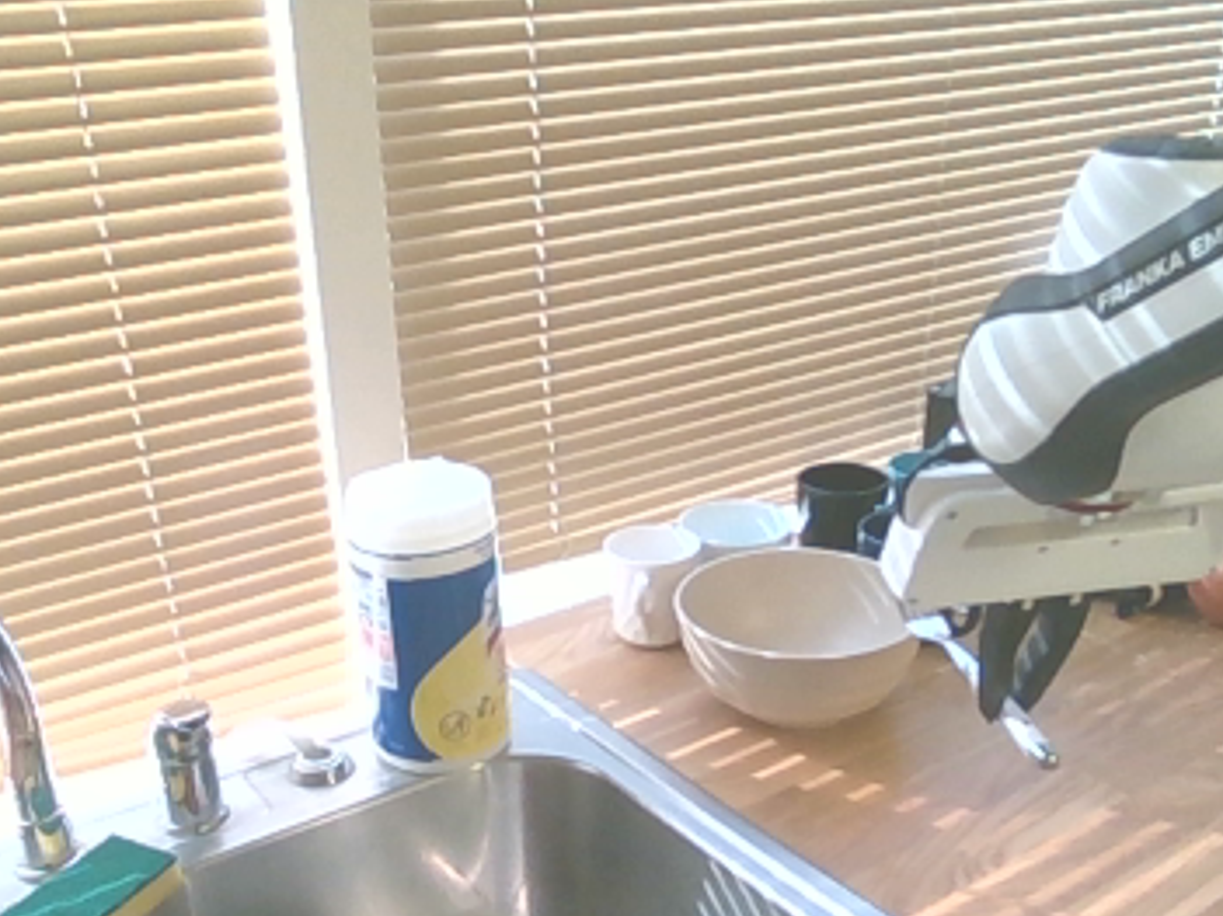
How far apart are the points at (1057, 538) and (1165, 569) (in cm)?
7.6
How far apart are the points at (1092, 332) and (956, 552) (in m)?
0.216
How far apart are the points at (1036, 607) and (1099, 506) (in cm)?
7.9
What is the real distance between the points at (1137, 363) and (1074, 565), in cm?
26.1
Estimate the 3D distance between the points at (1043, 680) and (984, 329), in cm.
29.9
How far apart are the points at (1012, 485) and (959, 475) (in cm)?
13.0
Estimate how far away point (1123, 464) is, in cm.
57.4
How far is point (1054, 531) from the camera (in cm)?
75.0
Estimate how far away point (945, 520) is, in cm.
72.9
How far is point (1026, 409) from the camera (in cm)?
57.4
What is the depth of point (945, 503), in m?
0.724
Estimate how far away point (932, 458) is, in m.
0.723
